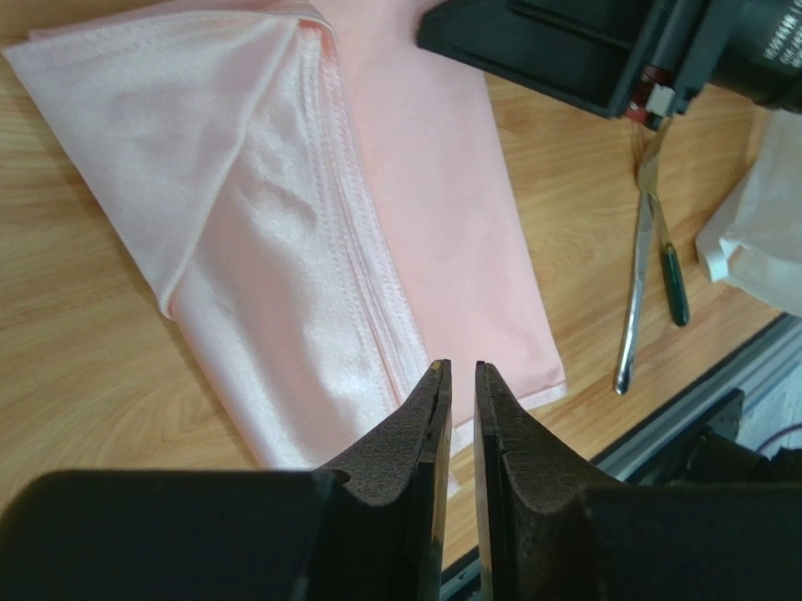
If the green handle were pushed farther away from the gripper in the camera view, which side of the gripper would it end up on, right or left?
Answer:
Right
If the green handle were removed, would the number of items to the right of the gripper, from the camera's view, go down?
Answer:
Yes
